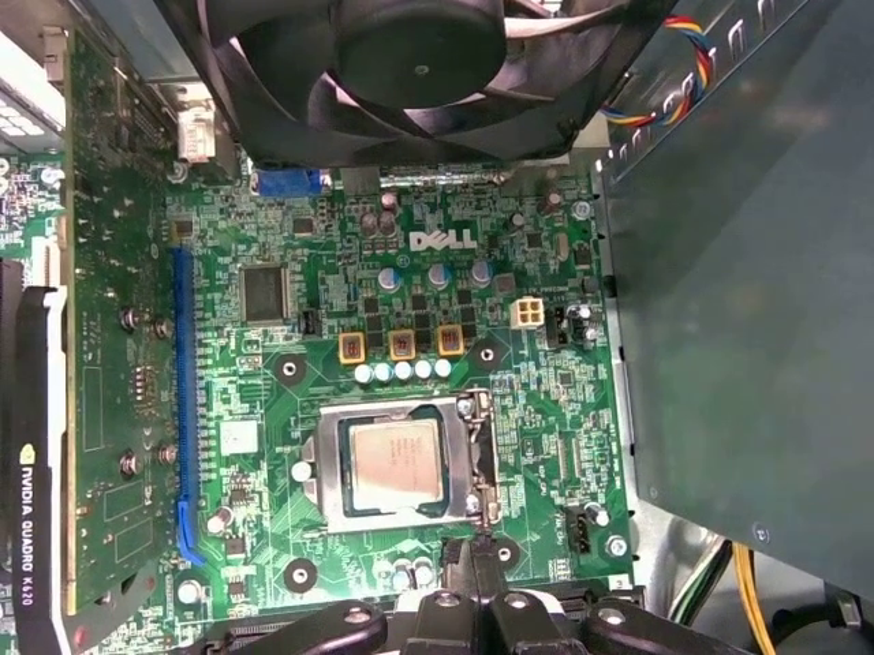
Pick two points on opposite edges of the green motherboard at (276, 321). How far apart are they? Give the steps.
Real size ≈ 17.6 cm
Edges: (74, 349), (600, 277)
Size in the image = √((600 − 74)² + (349 − 277)²) = 531 px
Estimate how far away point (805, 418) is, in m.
0.126
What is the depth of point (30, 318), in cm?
13.0
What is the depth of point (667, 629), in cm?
9.6
